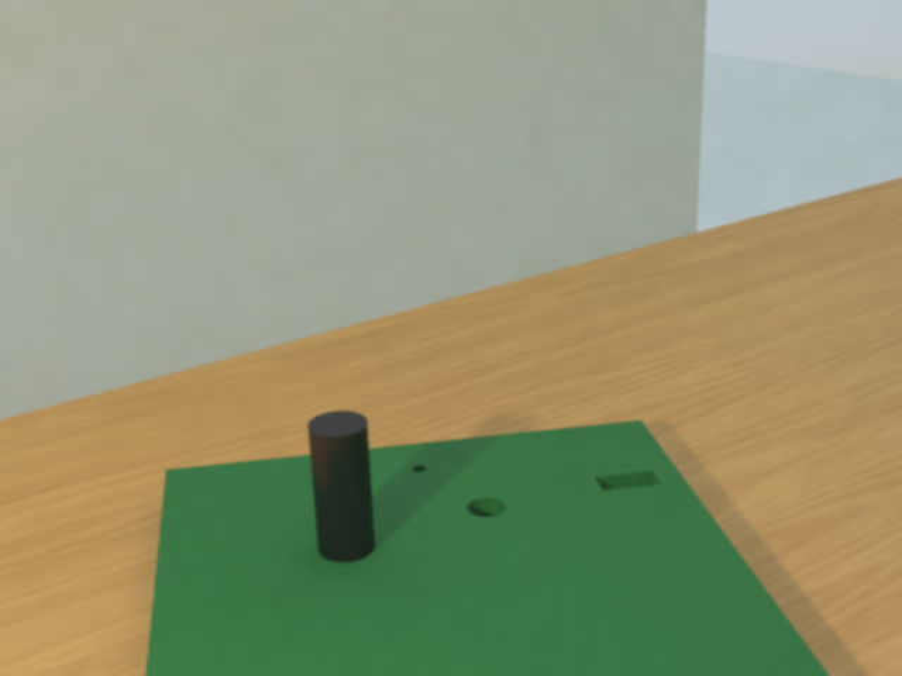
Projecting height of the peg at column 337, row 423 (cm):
4.4 centimetres
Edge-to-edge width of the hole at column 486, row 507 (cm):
1.3 centimetres
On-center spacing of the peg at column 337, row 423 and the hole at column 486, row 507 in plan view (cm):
5.1 centimetres
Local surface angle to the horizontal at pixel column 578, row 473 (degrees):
0°
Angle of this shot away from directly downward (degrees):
68°
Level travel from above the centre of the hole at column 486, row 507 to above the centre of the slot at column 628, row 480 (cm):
5.2 centimetres
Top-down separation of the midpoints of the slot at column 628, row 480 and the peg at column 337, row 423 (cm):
10.3 centimetres
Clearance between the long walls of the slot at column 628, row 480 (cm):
1.0 centimetres
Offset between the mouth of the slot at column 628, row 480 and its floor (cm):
0.5 centimetres
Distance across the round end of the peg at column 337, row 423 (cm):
1.8 centimetres
